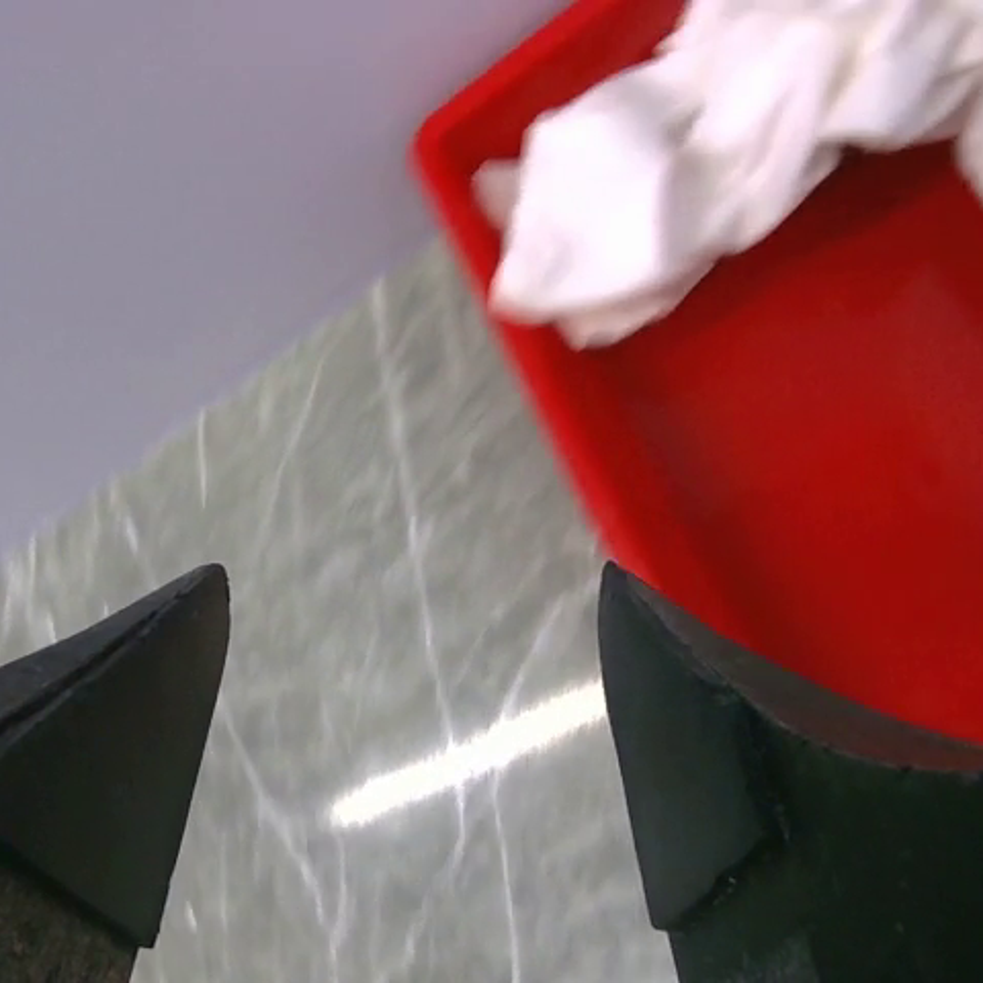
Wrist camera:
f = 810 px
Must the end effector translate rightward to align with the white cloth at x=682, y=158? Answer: Yes.
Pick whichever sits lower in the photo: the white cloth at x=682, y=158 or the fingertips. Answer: The fingertips.
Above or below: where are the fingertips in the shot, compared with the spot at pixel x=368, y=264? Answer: Below.
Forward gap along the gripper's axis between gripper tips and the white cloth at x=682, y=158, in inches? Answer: 8.7
